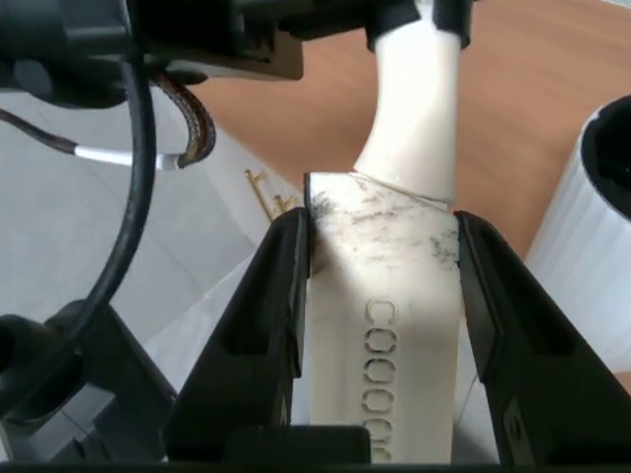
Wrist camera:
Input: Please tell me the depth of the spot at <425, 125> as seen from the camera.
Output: About 153 mm from the camera.
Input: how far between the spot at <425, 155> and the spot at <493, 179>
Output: ~442 mm
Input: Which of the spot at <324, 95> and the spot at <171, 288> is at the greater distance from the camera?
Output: The spot at <171, 288> is further.
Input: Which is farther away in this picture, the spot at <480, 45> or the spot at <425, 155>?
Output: That would be the spot at <480, 45>.
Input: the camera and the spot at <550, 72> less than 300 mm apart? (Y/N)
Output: N.
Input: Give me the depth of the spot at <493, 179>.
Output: Roughly 546 mm.
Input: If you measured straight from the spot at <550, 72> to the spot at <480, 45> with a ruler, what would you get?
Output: Close to 136 mm.
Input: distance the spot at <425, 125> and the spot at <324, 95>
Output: It comes to 614 mm.
